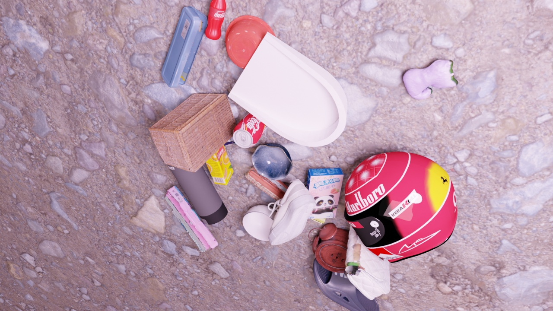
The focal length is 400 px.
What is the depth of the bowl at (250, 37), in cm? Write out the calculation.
Opposite edges: (264, 21), (230, 58)
True span across the view ≈ 11.4 cm
Apparent span = √((264 − 230)² + (58 − 21)²) = 50 px
Distance = focal length × true span ÷ apparent span = 400 × 11.4 ÷ 50 = 91.2 cm
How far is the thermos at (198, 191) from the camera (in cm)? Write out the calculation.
Opposite edges: (175, 167), (210, 224)
True span across the view ≈ 19.6 cm
Apparent span = √((210 − 175)² + (224 − 167)²) = 67 px
Distance = focal length × true span ÷ apparent span = 400 × 19.6 ÷ 67 = 117.0 cm
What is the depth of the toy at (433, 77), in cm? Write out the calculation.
Opposite edges: (405, 88), (453, 71)
True span across the view ≈ 10.2 cm
Apparent span = √((453 − 405)² + (88 − 71)²) = 51 px
Distance = focal length × true span ÷ apparent span = 400 × 10.2 ÷ 51 = 80.0 cm
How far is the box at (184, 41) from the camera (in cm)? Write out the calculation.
Opposite edges: (196, 9), (169, 87)
True span across the view ≈ 20.0 cm
Apparent span = √((196 − 169)² + (87 − 9)²) = 83 px
Distance = focal length × true span ÷ apparent span = 400 × 20.0 ÷ 83 = 96.4 cm
